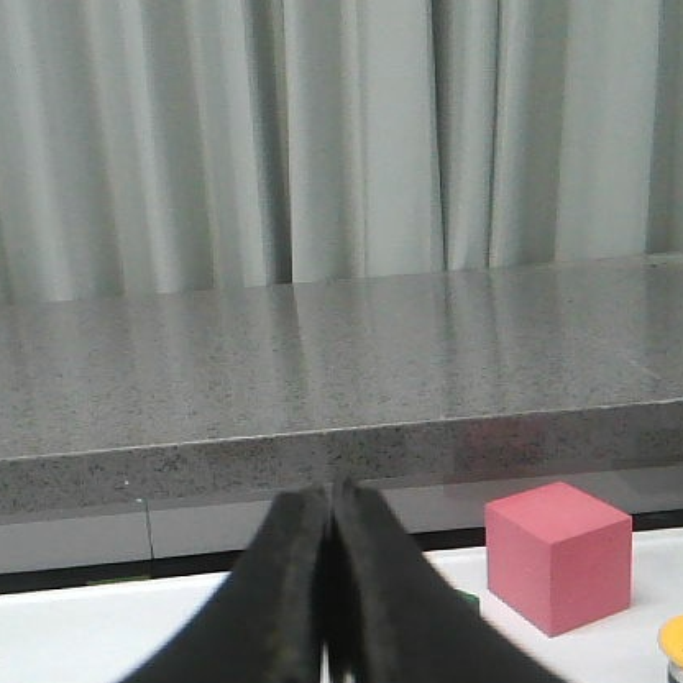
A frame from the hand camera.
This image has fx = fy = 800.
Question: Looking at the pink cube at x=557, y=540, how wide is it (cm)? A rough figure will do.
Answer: 8

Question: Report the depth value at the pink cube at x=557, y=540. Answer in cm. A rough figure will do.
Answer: 45

